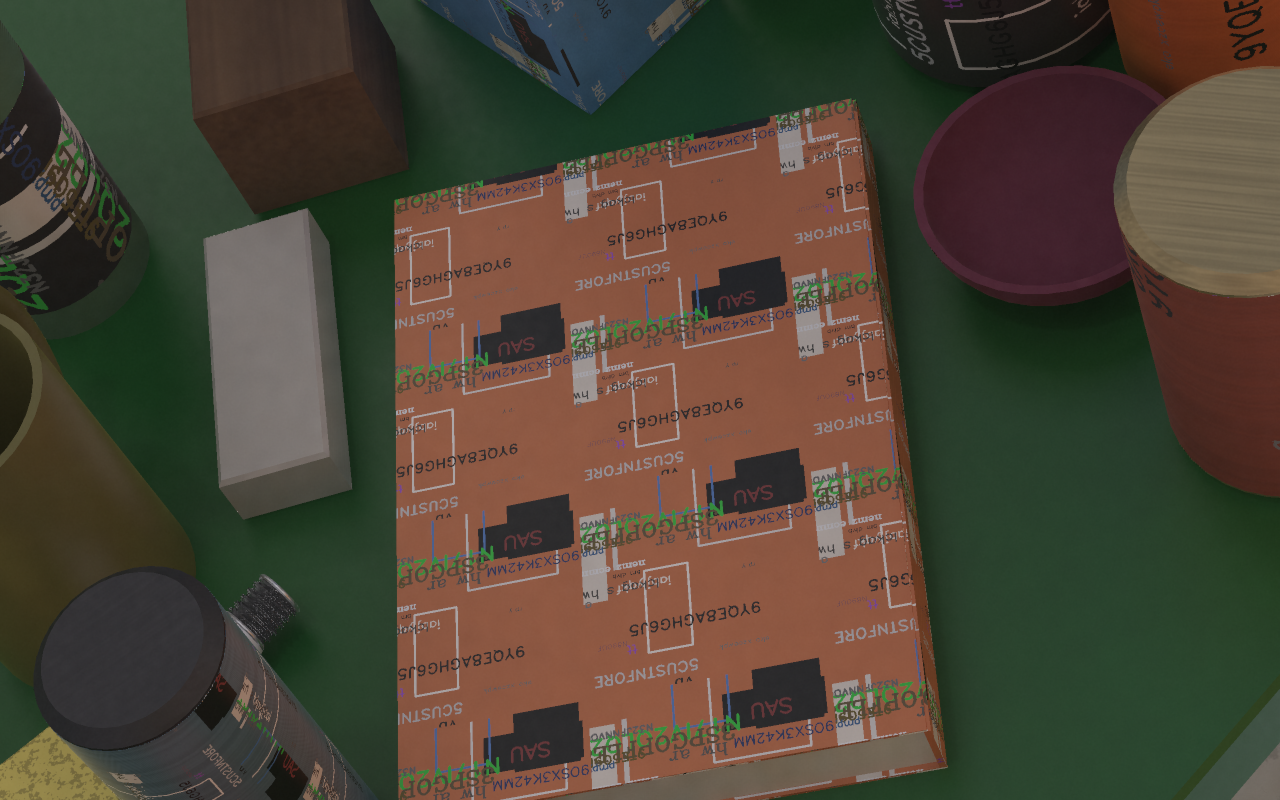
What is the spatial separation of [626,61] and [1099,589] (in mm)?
259

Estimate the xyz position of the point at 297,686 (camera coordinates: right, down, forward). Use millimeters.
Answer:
(-104, 87, 919)

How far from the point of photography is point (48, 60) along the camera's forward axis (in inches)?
43.12

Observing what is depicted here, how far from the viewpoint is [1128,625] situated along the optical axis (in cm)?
85.1

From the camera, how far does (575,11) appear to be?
0.976 m

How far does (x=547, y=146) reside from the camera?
1007 millimetres

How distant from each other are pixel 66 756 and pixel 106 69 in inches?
11.71

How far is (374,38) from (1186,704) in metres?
0.366

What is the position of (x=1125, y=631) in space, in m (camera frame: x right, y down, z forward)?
(0.136, 0.065, 0.850)

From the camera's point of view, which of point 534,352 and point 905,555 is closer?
point 905,555

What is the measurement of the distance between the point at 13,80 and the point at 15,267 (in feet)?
0.232

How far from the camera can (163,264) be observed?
1.026 metres

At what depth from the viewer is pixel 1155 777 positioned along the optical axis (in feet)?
2.704

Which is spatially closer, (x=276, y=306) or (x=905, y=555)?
(x=905, y=555)

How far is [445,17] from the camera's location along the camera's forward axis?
1.049m

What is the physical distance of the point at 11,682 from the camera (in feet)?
3.115

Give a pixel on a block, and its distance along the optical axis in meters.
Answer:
(295, 95), 0.980 meters
